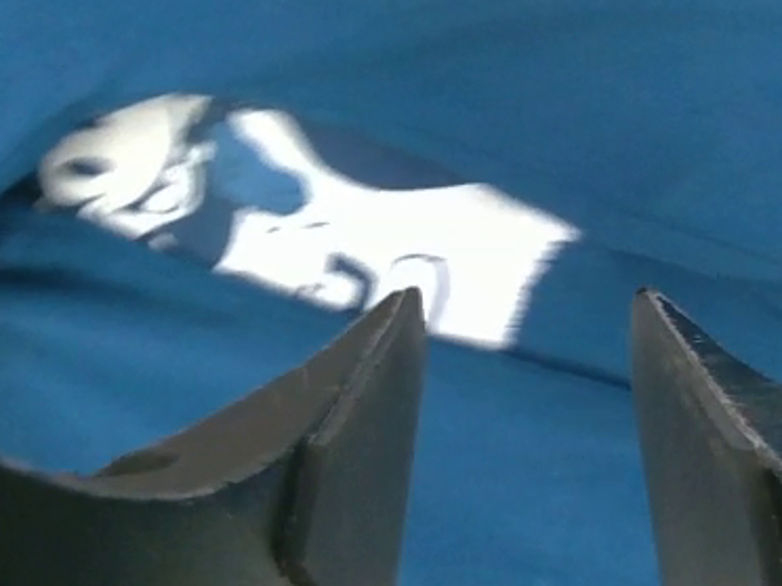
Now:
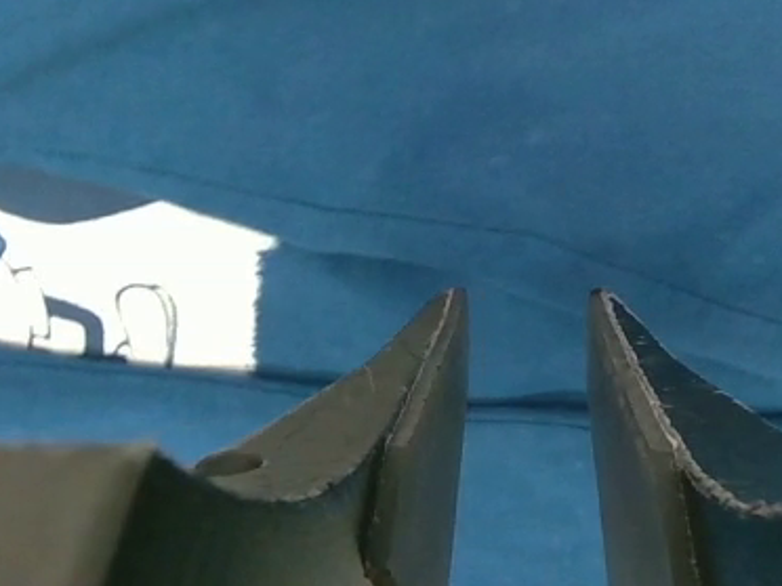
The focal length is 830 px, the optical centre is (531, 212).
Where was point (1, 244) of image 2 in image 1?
[306, 198]
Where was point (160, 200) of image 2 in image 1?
[479, 181]
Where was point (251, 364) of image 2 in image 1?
[506, 342]
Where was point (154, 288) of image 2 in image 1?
[435, 260]
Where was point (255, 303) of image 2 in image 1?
[526, 287]
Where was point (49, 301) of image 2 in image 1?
[338, 256]
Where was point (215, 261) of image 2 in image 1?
[505, 244]
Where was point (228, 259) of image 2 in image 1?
[518, 244]
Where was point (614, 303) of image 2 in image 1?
on the gripper
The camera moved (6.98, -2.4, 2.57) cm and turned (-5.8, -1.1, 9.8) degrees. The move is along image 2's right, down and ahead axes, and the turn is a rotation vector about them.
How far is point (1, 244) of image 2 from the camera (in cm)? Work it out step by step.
In image 1: (306, 198)
Lens distortion: too large to triangulate
Depth ≈ 19.6 cm
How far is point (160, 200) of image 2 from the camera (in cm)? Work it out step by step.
In image 1: (479, 181)
Lens distortion: small
Corrected for the turn = (479, 181) rotated by (5.8, 1.1, -9.8) degrees = (483, 105)
Shift in x = 483 - 160 = 323 px
Pixels from centre = 483 - 531 = -48 px
Depth = (focal length · move right - pixels from centre · move ahead) / shift = (830 · 6.98 - (-48) · 2.57) / 323 = (5793.4 - (-123.36)) / 323 = 5916.76 / 323 = 18.3 cm
